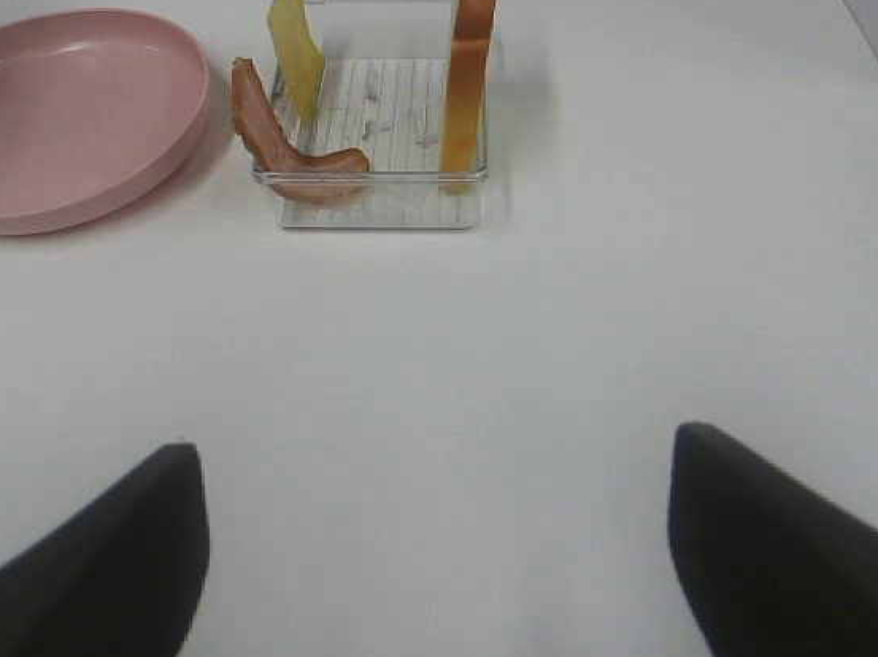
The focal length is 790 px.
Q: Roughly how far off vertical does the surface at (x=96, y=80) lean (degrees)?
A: About 89 degrees.
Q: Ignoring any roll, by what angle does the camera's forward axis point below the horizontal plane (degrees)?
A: About 54 degrees.
